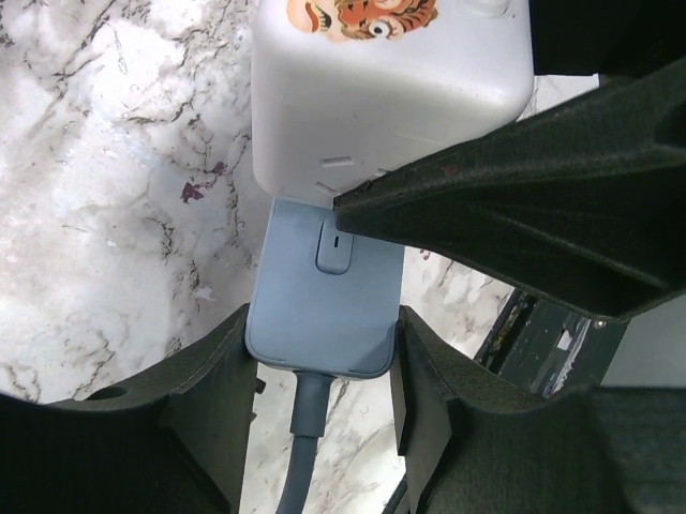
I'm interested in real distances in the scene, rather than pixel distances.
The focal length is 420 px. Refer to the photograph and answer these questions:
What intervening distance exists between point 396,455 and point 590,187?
23.1cm

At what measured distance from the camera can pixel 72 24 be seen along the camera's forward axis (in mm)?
159

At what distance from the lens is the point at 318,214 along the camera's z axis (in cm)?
12.8

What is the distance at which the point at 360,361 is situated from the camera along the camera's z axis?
120mm

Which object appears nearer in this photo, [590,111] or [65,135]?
[590,111]

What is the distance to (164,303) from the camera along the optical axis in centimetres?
18.6

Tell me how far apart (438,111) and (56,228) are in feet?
0.512

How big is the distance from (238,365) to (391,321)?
0.148ft

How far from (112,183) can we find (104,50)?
0.171 ft

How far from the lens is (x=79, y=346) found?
0.562ft

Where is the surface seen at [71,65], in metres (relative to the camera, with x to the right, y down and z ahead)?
(-0.106, -0.076, 0.160)

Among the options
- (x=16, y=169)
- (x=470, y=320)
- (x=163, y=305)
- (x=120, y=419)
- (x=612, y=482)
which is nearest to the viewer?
(x=612, y=482)

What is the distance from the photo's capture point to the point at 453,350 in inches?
4.02

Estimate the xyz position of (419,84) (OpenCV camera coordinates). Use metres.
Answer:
(0.014, -0.033, 0.078)

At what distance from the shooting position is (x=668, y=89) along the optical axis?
64 mm

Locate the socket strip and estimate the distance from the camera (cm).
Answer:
[327, 305], 12.2 cm

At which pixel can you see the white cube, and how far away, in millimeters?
(391, 96), 80 millimeters

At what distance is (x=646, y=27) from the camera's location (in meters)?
0.118

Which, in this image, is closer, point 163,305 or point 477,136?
point 477,136
